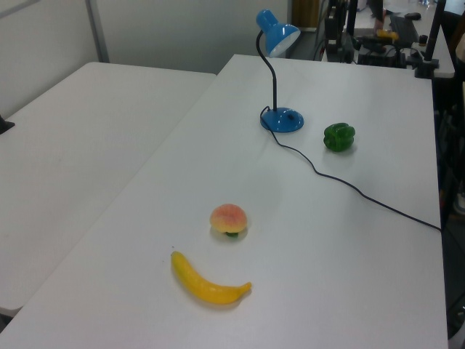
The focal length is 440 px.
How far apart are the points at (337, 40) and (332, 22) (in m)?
0.065
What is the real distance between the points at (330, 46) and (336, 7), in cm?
8.9
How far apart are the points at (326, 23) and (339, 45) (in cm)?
11.5
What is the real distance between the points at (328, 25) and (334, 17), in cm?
2.4
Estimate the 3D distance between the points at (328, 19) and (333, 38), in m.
0.061
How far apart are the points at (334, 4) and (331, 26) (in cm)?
4.5
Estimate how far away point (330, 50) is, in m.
1.028
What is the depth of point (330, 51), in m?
1.030
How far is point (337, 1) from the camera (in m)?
0.954
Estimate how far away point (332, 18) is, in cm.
95.1
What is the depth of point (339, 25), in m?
0.992
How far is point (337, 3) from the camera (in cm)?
95.6
